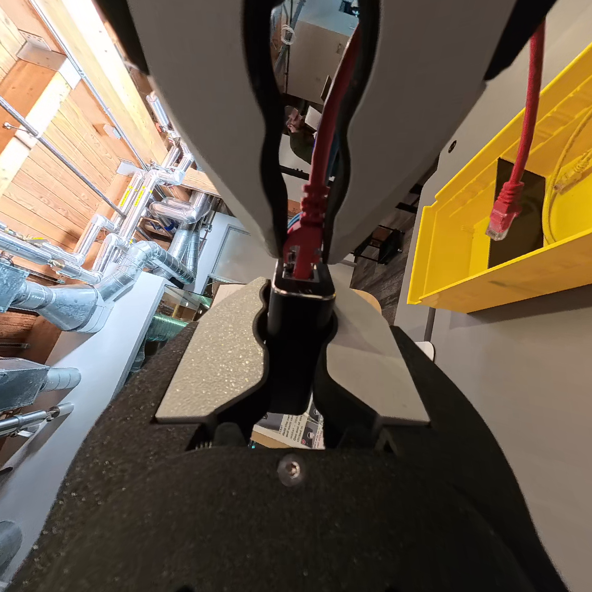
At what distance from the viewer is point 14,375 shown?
1.80m

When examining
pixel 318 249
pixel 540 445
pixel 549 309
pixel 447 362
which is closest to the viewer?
pixel 318 249

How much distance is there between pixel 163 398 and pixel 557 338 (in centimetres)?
40.2

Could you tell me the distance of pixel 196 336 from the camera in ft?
0.28

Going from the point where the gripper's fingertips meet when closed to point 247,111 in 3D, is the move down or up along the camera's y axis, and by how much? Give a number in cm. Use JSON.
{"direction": "up", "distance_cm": 3.1}

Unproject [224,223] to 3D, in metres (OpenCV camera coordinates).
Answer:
(-1.275, -1.292, 4.418)

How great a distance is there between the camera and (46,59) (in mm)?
1866

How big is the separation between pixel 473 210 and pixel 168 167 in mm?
3267

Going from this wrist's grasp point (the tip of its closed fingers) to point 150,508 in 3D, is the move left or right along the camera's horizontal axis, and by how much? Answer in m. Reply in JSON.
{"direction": "left", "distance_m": 0.024}

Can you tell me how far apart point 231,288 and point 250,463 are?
61.2 centimetres

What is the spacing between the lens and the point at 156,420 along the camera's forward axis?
6.2 cm

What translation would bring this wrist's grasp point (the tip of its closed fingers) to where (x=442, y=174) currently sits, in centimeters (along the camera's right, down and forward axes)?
(43.0, -34.6, 58.4)

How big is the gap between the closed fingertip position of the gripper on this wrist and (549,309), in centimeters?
35.2

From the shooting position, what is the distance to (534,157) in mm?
342

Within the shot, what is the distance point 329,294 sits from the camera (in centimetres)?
8.1

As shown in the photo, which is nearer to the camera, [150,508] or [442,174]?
[150,508]

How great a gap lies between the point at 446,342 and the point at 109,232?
3.31 metres

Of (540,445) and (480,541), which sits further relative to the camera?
(540,445)

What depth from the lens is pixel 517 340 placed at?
0.33 meters

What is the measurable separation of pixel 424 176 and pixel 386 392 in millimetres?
3141

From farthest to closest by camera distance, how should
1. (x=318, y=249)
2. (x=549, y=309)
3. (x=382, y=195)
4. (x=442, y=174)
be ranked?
(x=442, y=174) → (x=549, y=309) → (x=318, y=249) → (x=382, y=195)

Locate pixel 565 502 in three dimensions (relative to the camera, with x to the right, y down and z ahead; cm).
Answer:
(25.6, 19.6, 23.5)

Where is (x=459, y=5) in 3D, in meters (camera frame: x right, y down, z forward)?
(0.027, -0.047, 0.040)

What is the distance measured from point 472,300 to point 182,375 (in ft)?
1.39

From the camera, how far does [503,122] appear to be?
0.53 m

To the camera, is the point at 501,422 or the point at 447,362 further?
the point at 447,362

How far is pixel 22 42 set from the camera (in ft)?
6.09
